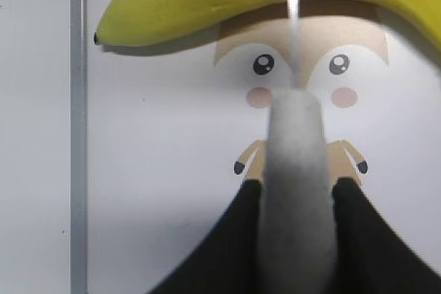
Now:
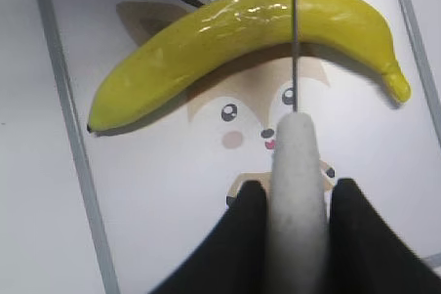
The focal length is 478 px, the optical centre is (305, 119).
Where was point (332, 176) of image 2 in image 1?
[363, 171]
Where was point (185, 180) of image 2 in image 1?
[193, 129]
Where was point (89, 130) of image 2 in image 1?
[95, 41]
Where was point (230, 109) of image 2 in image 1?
[266, 61]
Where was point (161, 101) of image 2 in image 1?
[187, 29]
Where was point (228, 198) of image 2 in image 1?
[237, 165]
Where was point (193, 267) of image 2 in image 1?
on the gripper
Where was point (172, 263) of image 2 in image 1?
[154, 219]
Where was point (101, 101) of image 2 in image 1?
[117, 10]
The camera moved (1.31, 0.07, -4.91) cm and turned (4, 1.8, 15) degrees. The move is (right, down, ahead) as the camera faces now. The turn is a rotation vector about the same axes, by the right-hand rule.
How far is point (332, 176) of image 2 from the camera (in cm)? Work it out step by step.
Same point in image 1: (363, 171)
Lens distortion: small
Corrected for the turn = (363, 171) rotated by (-4, -1.8, -15) degrees = (364, 189)
Disparity in x = 364 - 332 = 32 px
Pixels from centre = 364 - 305 = 59 px
Depth = (focal length * move right - pixels from centre * move ahead) / disparity = (478 * 1.31 - 59 * (-4.91)) / 32 = (626.18 - (-289.69)) / 32 = 915.87 / 32 = 28.6 cm
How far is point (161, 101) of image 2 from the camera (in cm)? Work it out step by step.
Same point in image 1: (187, 29)
Lens distortion: small
Corrected for the turn = (187, 29) rotated by (-4, -1.8, -15) degrees = (157, 98)
Disparity in x = 157 - 161 = -4 px, too small to triangulate
Depth by eye: about 26.8 cm
